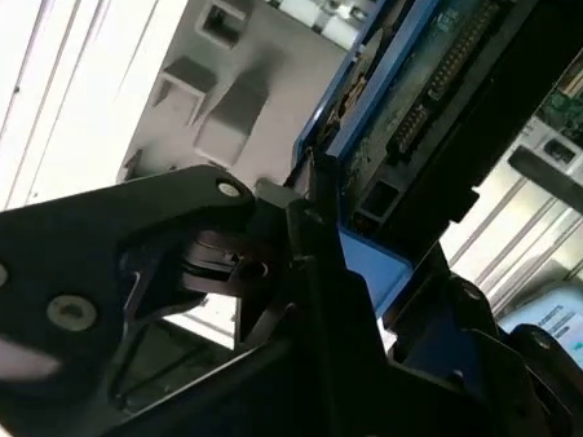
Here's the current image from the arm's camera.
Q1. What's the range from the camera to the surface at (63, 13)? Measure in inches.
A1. 17.6

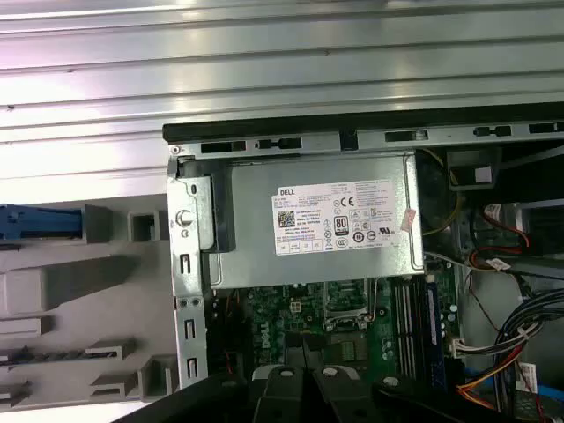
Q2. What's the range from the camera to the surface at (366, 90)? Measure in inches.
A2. 15.3

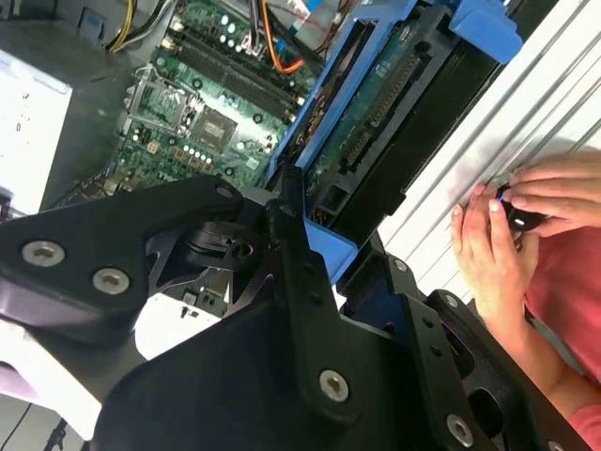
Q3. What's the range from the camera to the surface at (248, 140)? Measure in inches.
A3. 17.3

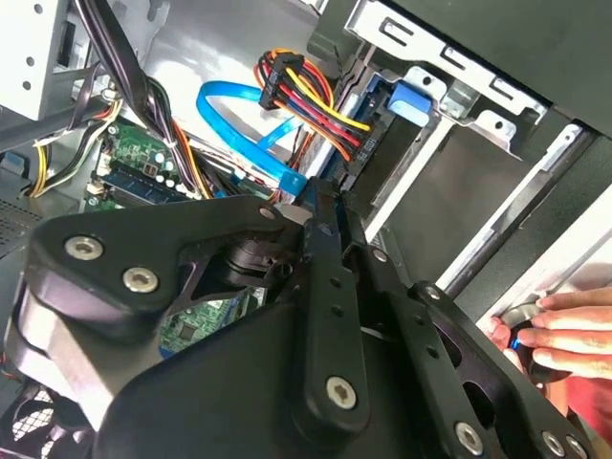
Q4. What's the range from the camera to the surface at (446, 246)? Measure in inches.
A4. 8.6

